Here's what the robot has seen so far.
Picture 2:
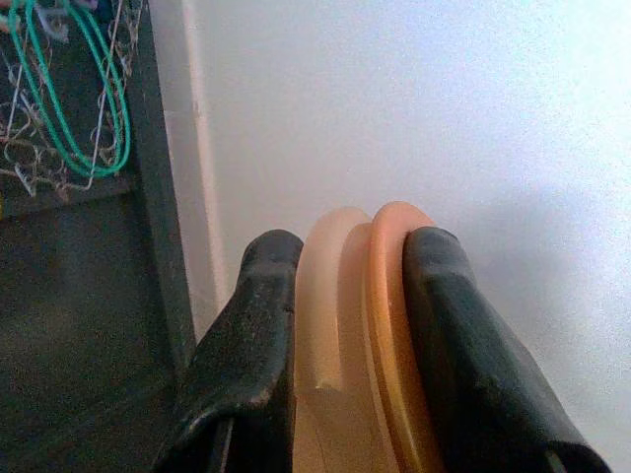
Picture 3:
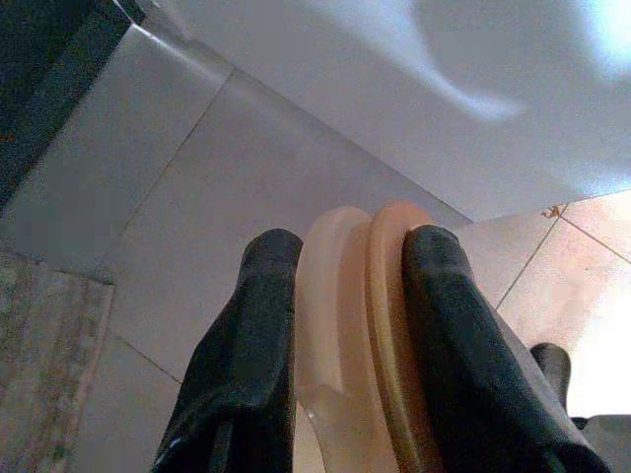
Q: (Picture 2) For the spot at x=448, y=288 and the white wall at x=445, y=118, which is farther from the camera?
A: the white wall at x=445, y=118
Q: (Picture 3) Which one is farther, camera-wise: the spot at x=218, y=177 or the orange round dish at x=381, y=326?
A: the spot at x=218, y=177
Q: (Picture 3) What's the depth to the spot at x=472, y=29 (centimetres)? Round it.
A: Somewhere near 28 cm.
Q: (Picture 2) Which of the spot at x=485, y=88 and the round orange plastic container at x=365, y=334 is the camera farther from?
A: The spot at x=485, y=88.
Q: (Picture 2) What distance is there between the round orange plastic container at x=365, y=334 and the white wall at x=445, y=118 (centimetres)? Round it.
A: Just about 34 cm.
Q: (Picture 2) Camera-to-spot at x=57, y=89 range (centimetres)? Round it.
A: 51 cm.
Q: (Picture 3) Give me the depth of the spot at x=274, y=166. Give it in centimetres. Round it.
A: Depth: 65 cm.
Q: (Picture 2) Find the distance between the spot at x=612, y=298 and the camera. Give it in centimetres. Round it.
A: The spot at x=612, y=298 sits about 33 cm away.
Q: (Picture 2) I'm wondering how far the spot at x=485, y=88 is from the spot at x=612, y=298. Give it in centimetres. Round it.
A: I'd say 20 cm.
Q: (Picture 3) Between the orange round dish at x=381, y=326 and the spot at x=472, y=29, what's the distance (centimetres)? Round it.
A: Close to 28 cm.
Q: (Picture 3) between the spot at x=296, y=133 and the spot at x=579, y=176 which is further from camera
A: That's the spot at x=296, y=133.
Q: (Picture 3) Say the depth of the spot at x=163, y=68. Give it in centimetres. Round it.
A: It's about 67 cm away.
